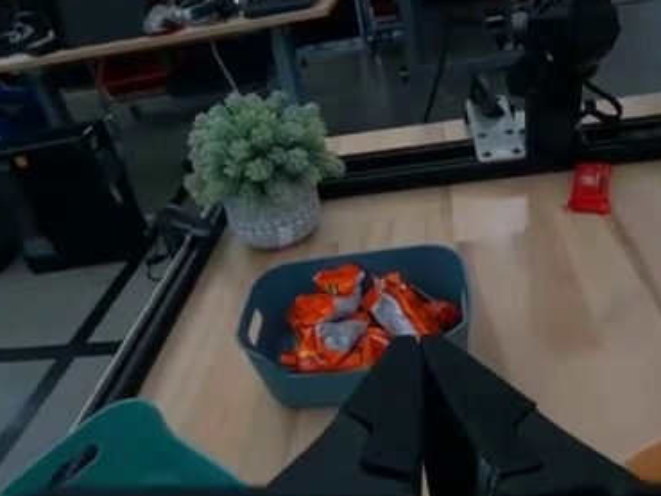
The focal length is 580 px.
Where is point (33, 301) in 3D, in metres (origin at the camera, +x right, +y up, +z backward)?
(-1.158, -0.210, -2.303)

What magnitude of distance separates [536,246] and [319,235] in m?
0.211

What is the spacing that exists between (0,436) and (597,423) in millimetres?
1792

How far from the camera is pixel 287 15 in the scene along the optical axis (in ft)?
7.150

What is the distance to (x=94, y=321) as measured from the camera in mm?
2087

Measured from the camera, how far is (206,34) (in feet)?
7.274

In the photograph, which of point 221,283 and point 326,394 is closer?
point 326,394

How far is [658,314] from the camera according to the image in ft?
1.311

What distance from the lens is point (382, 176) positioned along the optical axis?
2.083ft

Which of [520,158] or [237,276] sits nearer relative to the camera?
[237,276]

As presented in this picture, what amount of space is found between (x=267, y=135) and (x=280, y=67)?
2169 mm

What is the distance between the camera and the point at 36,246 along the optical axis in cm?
248.8

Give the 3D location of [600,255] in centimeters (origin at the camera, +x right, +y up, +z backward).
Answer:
(22.4, -0.6, -46.9)

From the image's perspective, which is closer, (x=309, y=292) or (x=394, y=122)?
(x=309, y=292)

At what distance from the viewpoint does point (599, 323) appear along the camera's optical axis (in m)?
0.405

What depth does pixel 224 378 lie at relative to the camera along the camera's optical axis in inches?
17.26

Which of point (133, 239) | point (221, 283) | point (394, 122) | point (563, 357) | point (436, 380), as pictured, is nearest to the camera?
point (436, 380)

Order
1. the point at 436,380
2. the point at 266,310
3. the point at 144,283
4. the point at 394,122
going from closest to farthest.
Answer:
the point at 436,380, the point at 266,310, the point at 144,283, the point at 394,122

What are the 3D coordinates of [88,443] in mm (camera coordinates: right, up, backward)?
(-142, -115, -343)

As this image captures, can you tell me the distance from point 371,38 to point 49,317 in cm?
244.7

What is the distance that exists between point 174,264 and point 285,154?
0.155 m

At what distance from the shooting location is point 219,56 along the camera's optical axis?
2.656 meters

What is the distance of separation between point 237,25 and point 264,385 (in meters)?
2.035
